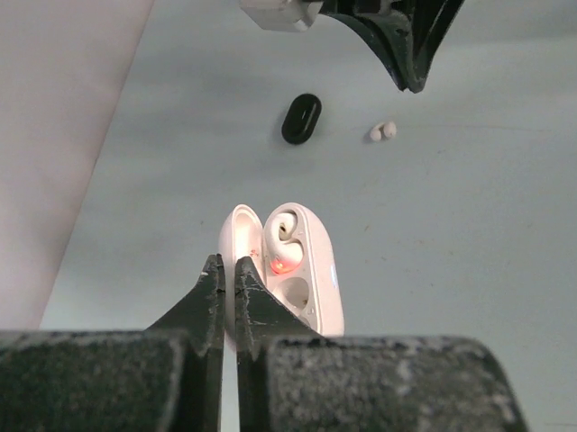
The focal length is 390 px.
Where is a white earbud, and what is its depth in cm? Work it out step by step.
Position in the image: (284, 251)
Edges: (277, 215), (288, 272)
Span in the image = √((288 - 277)² + (272 - 215)²) = 58 px
Real span ≈ 2.4 cm
Distance = focal length × real span / span in the image = 390 × 2.4 / 58 = 16.1 cm
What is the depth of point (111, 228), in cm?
59.9
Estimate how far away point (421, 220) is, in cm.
39.3
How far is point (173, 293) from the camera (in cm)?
51.0
